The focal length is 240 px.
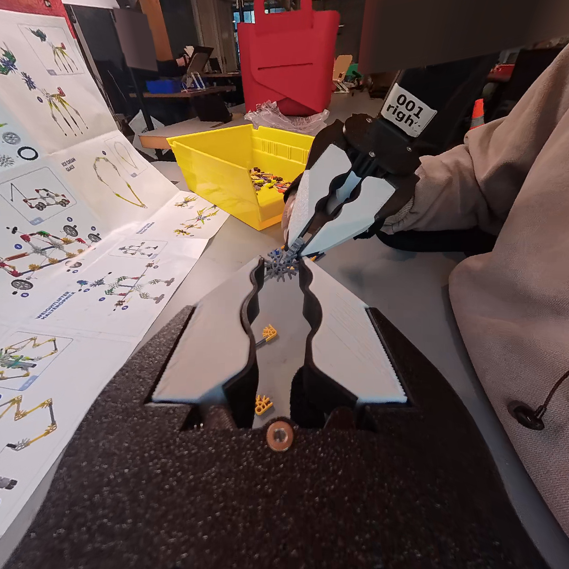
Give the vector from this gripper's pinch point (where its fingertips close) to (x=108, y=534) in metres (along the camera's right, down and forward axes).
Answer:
(-0.029, 0.055, -0.114)

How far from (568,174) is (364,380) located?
0.764ft

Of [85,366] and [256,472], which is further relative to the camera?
[85,366]

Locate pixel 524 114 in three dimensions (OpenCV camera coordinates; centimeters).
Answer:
(24.1, -17.0, 24.0)

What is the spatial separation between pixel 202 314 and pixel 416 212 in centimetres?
32.3

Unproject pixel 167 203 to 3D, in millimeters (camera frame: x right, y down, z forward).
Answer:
(-241, -167, 491)

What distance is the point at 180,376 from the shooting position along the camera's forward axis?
0.224 ft

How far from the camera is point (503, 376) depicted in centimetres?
18.2

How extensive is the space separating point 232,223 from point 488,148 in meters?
0.369

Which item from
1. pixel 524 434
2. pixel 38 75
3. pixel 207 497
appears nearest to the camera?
pixel 207 497

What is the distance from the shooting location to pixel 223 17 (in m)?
4.943

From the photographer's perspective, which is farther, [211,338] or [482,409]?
[482,409]

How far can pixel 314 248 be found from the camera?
0.159 metres

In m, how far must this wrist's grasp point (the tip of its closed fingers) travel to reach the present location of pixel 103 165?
0.441

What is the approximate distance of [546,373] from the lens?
6.13 inches

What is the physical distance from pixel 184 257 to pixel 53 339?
170mm

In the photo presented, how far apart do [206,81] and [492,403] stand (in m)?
4.320

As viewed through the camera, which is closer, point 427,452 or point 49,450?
point 427,452

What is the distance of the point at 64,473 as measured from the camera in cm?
4.9

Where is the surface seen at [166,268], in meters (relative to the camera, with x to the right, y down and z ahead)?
(-0.165, -0.022, 0.333)

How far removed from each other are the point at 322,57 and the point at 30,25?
0.756 meters

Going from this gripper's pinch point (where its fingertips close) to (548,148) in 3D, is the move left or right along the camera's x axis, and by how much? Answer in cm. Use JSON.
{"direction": "right", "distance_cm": 21.9}

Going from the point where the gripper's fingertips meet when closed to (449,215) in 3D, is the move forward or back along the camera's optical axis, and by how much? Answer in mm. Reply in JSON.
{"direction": "forward", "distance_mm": 167}

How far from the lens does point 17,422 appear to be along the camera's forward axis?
0.189m

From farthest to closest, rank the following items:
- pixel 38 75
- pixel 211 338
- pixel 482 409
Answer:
pixel 38 75, pixel 482 409, pixel 211 338

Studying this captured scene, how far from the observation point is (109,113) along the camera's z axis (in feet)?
1.435

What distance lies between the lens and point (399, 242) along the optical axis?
0.351m
